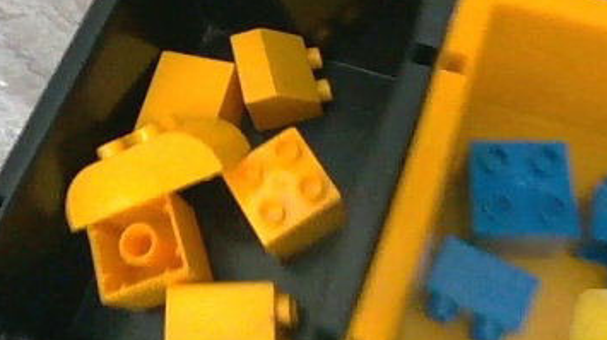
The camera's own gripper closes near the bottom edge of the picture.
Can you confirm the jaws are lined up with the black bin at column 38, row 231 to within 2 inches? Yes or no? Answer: no
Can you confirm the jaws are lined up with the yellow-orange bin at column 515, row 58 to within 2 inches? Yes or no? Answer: no
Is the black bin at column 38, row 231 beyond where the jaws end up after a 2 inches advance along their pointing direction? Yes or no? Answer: yes
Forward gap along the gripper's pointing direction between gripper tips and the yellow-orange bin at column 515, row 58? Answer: 5.4 inches
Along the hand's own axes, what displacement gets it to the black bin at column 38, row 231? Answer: 2.8 inches to the left, 2.9 inches down, 4.6 inches forward
